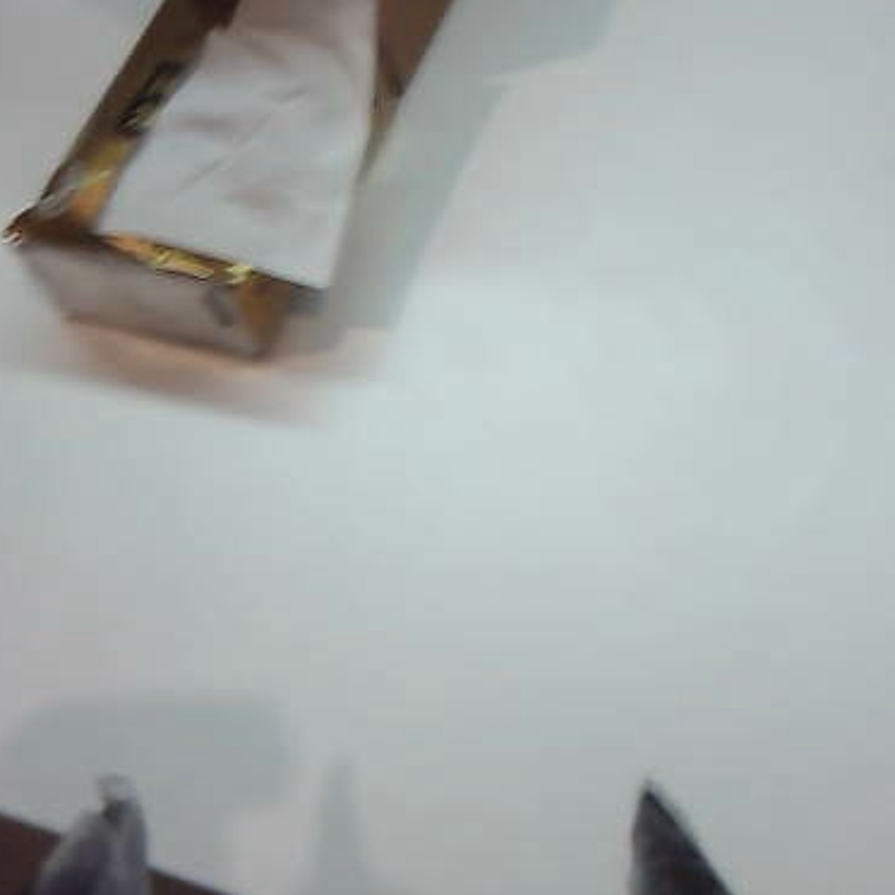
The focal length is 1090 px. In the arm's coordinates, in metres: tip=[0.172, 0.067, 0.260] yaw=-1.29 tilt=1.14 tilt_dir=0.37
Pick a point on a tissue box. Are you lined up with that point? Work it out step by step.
Tissue box: pixel (209, 178)
Where the gripper would land if it went straight down: below the image
Error right in the image ~ -0.139 m
Error up in the image ~ 0.262 m
Image right, in the arm's axes = (cos(yaw), sin(yaw)) = (cos(-1.29), sin(-1.29)) = (0.277, -0.961)
Image up, in the arm's axes = (-sin(yaw), cos(yaw)) = (0.961, 0.277)
Move = error right * image right + error up * image up = -0.139 * (0.277, -0.961) + 0.262 * (0.961, 0.277) = (0.213, 0.206) m
Target = tip + move = (0.172, 0.067) + (0.213, 0.206) = (0.385, 0.273) m
Length of the move = sqrt(0.213**2 + 0.206**2) = 0.296 m
Lined up (within 0.02 m)? 0.296 >= 0.02, so no
